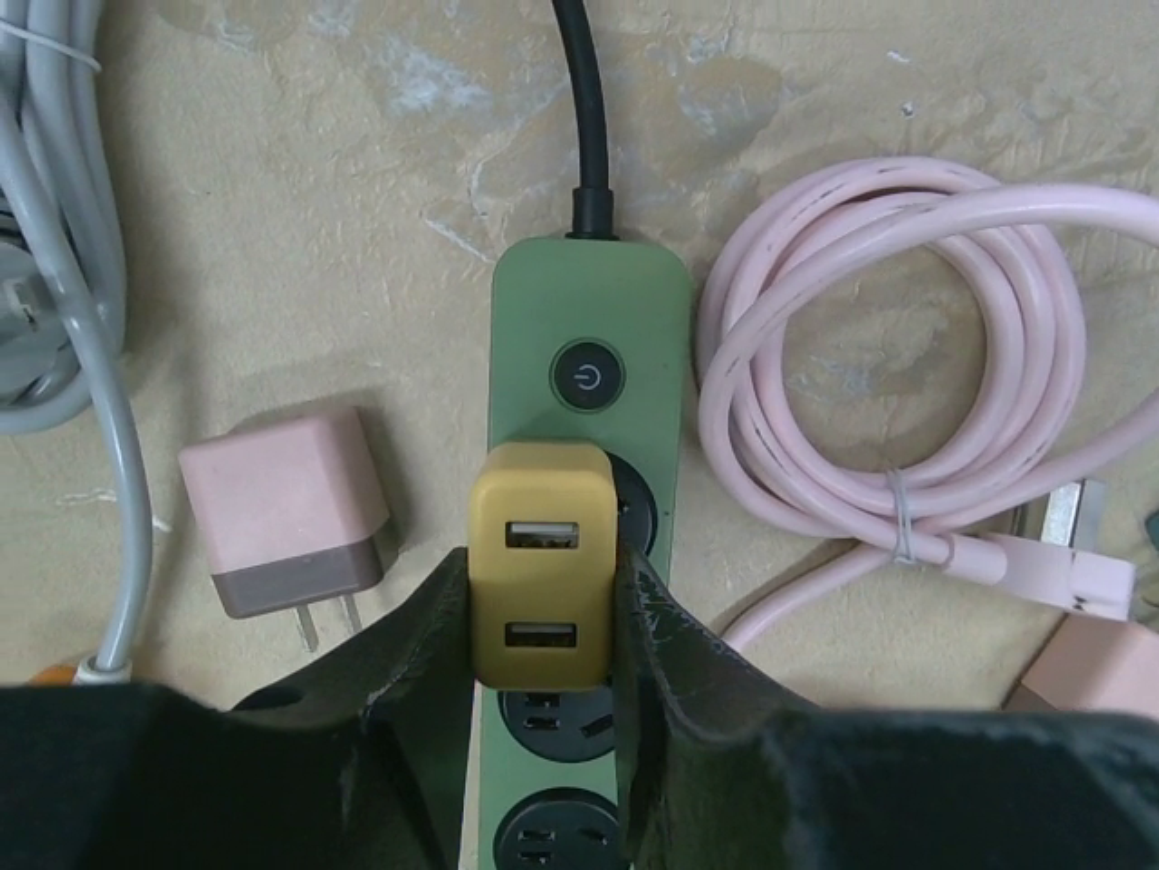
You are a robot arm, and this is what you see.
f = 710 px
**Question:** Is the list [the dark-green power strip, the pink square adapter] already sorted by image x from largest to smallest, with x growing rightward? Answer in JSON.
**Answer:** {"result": "yes"}

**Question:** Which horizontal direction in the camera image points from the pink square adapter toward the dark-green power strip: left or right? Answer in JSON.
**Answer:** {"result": "right"}

